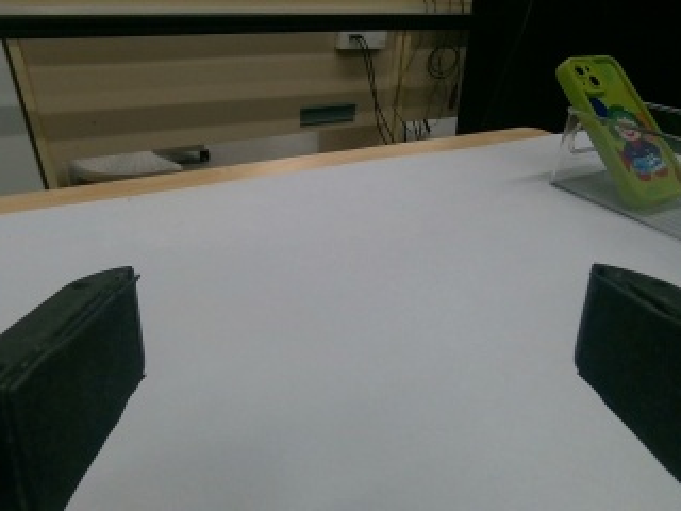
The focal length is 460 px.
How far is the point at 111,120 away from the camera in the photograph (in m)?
1.292

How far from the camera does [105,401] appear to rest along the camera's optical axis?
0.076 meters

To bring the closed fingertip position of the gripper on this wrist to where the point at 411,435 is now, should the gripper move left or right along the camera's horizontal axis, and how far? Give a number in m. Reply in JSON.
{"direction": "right", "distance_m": 0.028}

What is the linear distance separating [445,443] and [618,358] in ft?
0.411

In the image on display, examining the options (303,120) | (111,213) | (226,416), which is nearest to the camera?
(226,416)

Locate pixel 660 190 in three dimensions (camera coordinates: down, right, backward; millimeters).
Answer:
(-52, 255, -384)

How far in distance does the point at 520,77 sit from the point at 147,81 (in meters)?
1.088

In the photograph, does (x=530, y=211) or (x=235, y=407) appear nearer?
(x=235, y=407)

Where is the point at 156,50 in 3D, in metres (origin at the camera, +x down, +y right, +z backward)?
(-0.575, -0.516, -1.254)

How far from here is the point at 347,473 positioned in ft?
0.595

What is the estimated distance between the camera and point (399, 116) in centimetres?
174.4

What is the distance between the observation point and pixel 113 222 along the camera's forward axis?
1.153 ft

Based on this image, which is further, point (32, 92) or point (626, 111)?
point (32, 92)

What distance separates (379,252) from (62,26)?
3.034ft

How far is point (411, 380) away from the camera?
0.227m

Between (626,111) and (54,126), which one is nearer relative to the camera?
(626,111)

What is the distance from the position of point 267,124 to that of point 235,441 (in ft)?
4.741

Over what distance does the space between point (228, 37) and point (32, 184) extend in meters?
0.702

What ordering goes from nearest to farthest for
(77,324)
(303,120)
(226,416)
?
(77,324), (226,416), (303,120)

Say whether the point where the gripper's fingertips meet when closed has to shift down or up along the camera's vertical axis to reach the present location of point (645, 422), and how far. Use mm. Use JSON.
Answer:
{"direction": "down", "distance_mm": 21}

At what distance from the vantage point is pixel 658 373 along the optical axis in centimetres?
7.9

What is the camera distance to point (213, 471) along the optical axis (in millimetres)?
177

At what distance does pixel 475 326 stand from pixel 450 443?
0.085m

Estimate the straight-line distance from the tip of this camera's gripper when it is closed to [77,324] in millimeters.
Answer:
62

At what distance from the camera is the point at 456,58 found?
172.0cm

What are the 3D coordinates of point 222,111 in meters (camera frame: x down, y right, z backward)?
(-0.453, -0.374, -1.432)

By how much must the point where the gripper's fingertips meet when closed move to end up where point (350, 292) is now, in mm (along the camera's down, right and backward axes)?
(16, 3, -176)
